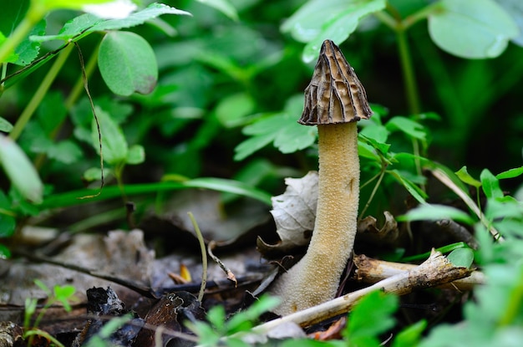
1. the morel mushroom vs pixel 461,26, which is further away
pixel 461,26
2. Length of the straight line joining the morel mushroom at 335,181 and the mushroom cap at 334,91? Roughly is fine.
0.04 m
3. Next, the distance between the broad green leaf at 139,17 and pixel 351,96. Roughly is fine.
0.08 m
4. Distance of the green leaf at 154,190 from the lens? Roughly is fine.
0.41 m
5. Relative to the camera, is pixel 251,210 farther off than the broad green leaf at 139,17?
yes
